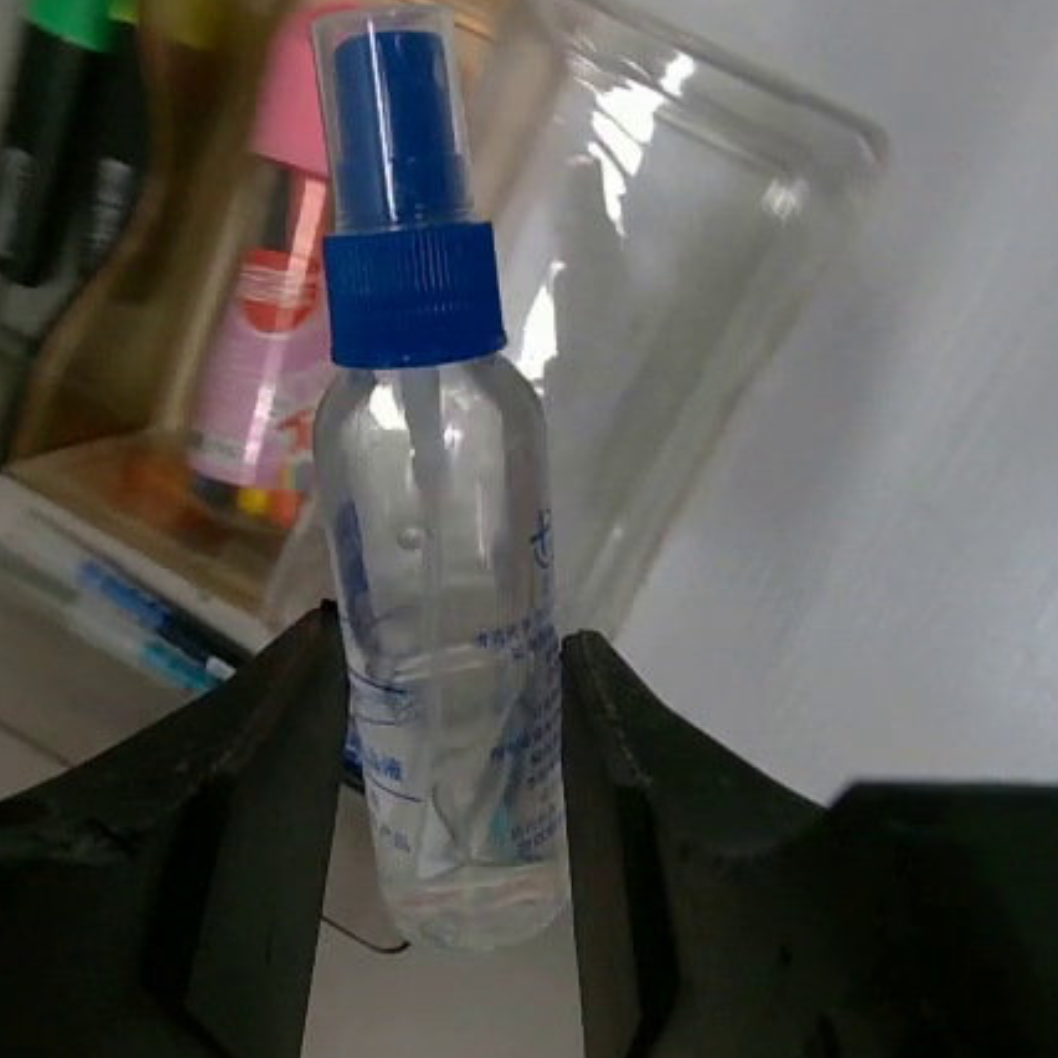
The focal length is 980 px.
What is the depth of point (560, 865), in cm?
15.4
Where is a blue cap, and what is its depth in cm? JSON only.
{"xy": [408, 254], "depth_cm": 11.8}
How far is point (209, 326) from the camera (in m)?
0.296
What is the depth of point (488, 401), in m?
0.124
